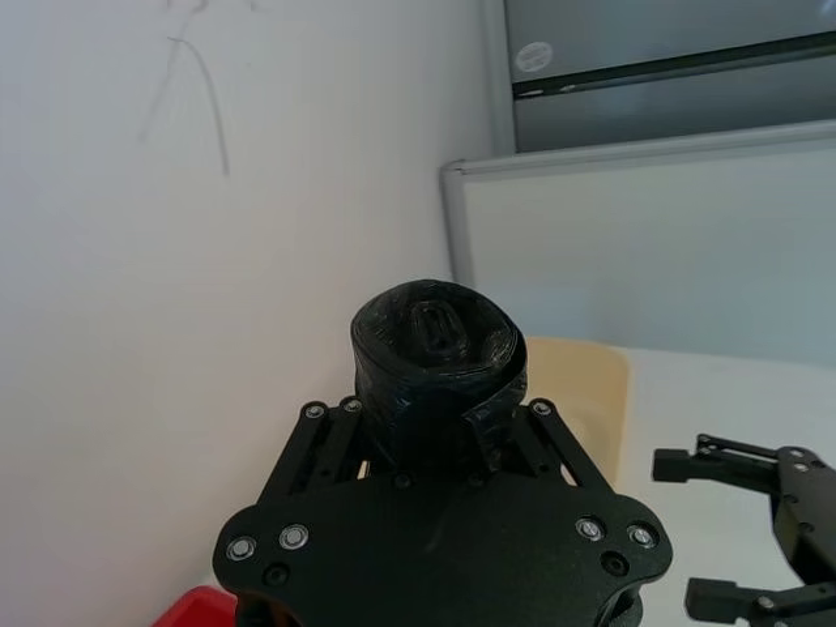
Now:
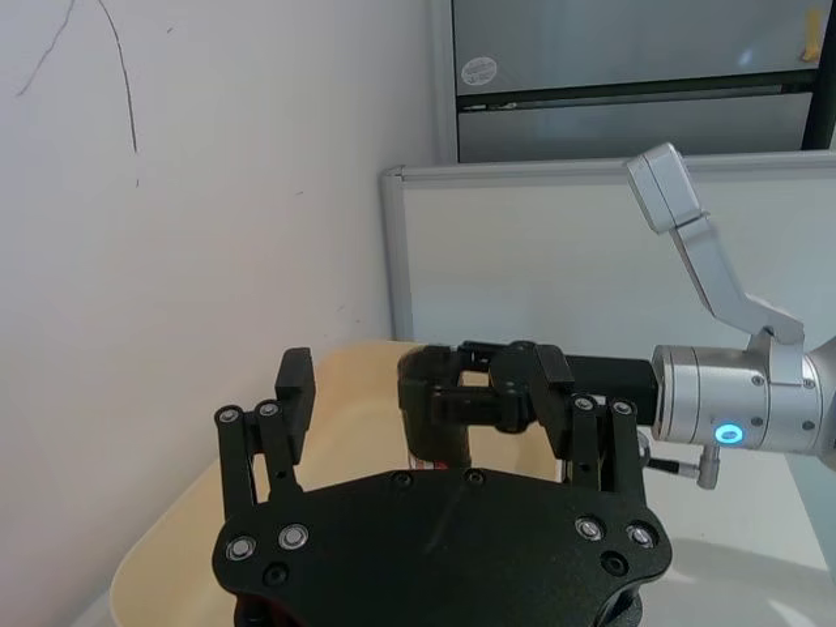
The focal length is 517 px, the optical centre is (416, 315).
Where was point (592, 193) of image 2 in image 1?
[652, 178]
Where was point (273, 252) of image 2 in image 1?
[347, 256]
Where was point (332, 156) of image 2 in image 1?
[396, 159]
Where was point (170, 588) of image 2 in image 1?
hidden
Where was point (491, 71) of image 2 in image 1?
[546, 55]
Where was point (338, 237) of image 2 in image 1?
[405, 235]
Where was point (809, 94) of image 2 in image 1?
out of view
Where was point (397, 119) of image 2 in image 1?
[455, 115]
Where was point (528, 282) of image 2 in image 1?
[590, 269]
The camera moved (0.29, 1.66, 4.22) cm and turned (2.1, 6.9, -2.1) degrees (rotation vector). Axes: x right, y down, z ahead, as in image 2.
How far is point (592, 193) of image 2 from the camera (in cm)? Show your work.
Match in image 1: (652, 178)
Lens distortion: small
Corrected for the turn = (652, 178) rotated by (-2.1, -6.9, 2.1) degrees = (583, 211)
Parallax in y = 211 - 193 = 18 px
Pixels from centre = 211 - 315 = -104 px
Depth = (focal length × move down - pixels from centre × move ahead) / parallax = (517 × 1.66 - (-104) × 4.22) / 18 = (858.22 - (-438.88)) / 18 = 1297.1 / 18 = 72.1 cm
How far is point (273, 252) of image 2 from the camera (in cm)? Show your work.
Match in image 1: (347, 256)
Lens distortion: small
Corrected for the turn = (347, 256) rotated by (-2.1, -6.9, 2.1) degrees = (285, 270)
Parallax in y = 270 - 252 = 18 px
Pixels from centre = 270 - 315 = -45 px
Depth = (focal length × move down - pixels from centre × move ahead) / parallax = (517 × 1.66 - (-45) × 4.22) / 18 = (858.22 - (-189.9)) / 18 = 1048.12 / 18 = 58.2 cm
